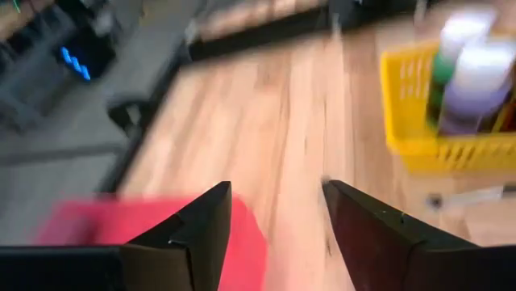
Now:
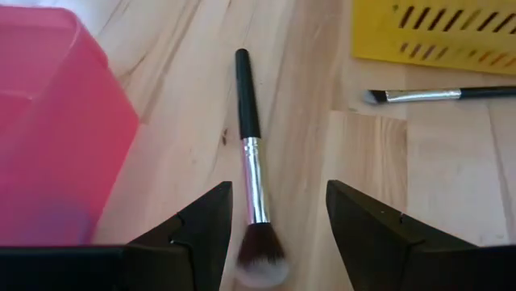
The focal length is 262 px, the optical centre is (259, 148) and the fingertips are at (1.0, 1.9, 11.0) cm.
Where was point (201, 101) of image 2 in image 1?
[305, 223]
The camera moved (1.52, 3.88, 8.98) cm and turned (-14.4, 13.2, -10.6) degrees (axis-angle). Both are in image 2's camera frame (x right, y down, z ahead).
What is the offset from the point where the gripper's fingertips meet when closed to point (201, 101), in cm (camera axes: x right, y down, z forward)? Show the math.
Match in image 1: (305, 223)
Lens distortion: small
With the camera's turn undone = (305, 223) rotated by (14.4, -13.2, 10.6) degrees = (236, 156)
Shift in y = 156 - 101 = 55 px
Pixels from centre = 156 - 148 = 8 px
Depth = (focal length * move down - pixels from centre * move ahead) / shift = (262 * 3.88 - 8 * 8.98) / 55 = (1016.56 - 71.84) / 55 = 944.72 / 55 = 17.2 cm
Right of the camera = (x - centre x) * depth / focal length = (201 - 259) * 17.2 / 262 = -3.8 cm
Down from the camera = (y - centre y) * depth / focal length = (101 - 148) * 17.2 / 262 = -3.1 cm
From the fingertips = (right, down, depth) - fingertips = (-3.8, -3.1, 17.2) - (1.0, 1.9, 11.0) = (-4.8, -5.0, 6.2) cm
Would the fingertips close on that exact spot? no
